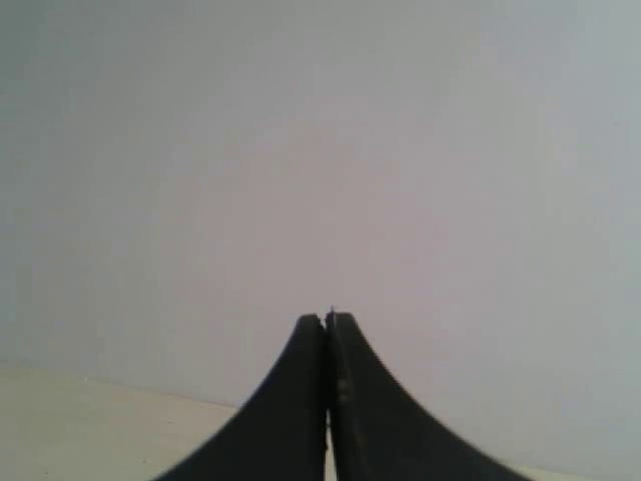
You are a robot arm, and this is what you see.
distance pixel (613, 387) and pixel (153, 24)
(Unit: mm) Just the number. 811
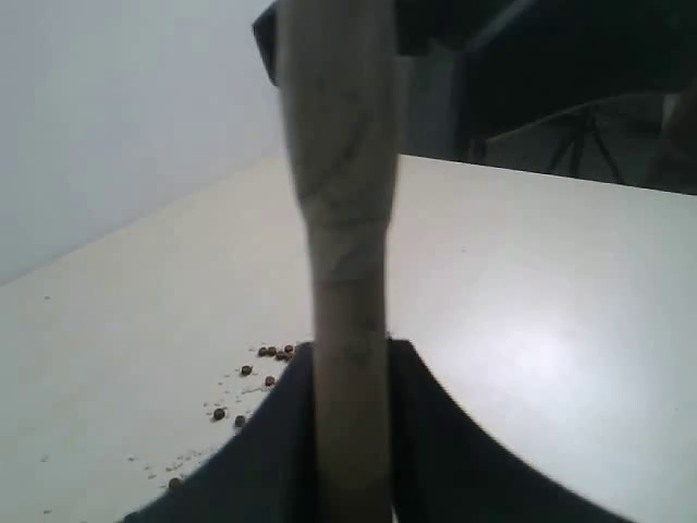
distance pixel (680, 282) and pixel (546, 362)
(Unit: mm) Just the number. 221
